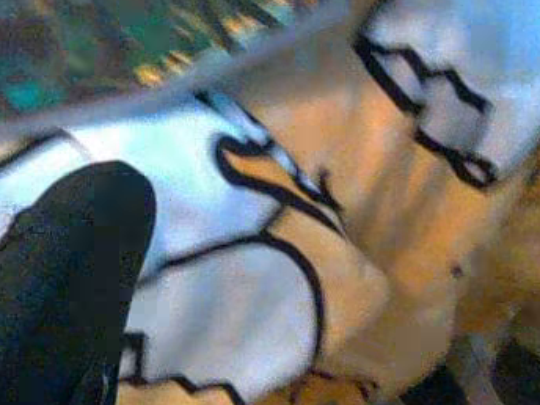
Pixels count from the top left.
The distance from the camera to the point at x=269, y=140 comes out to 25 cm.
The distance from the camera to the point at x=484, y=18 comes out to 27 cm.
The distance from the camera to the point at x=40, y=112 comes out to 22 cm.
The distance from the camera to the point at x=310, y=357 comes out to 31 cm.
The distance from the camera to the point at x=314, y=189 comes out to 27 cm.
